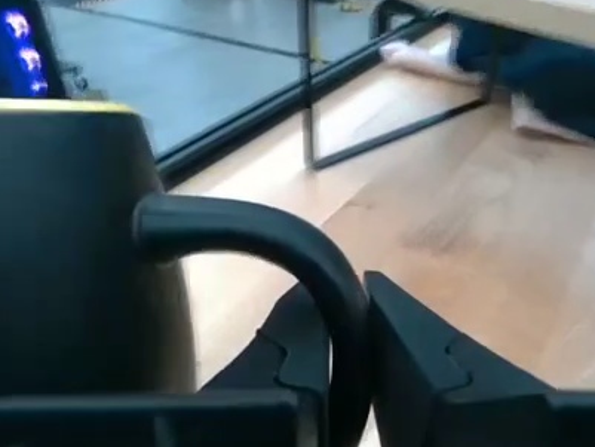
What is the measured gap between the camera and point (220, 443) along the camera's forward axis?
3.6 centimetres

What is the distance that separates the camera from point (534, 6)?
19.2 cm

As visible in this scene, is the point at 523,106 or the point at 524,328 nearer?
the point at 524,328

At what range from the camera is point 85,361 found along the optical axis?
0.08 m

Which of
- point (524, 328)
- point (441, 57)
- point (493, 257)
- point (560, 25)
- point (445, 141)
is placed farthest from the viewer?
point (441, 57)

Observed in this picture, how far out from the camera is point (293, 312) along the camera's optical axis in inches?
3.30

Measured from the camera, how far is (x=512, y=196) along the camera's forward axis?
0.32 meters

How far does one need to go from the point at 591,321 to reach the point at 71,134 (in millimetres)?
251

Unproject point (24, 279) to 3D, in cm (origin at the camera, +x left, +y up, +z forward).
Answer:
(4.2, -0.9, 7.4)

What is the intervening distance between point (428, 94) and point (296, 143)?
151mm

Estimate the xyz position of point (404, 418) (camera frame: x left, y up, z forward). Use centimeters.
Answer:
(-1.6, -2.9, 7.2)

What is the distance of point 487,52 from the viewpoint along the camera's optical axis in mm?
416

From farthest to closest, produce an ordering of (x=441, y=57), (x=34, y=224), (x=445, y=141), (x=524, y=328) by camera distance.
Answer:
(x=441, y=57), (x=445, y=141), (x=524, y=328), (x=34, y=224)

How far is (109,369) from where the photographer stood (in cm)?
8.1

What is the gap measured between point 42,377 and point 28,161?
3.4 centimetres

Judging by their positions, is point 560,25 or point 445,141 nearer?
point 560,25

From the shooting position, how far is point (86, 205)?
0.254 ft

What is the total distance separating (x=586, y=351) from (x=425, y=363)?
0.661 ft

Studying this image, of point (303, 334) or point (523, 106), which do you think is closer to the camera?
point (303, 334)

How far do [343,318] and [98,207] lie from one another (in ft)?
0.15

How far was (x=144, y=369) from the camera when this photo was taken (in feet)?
0.28

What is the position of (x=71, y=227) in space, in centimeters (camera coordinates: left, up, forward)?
(3.6, -0.1, 7.6)
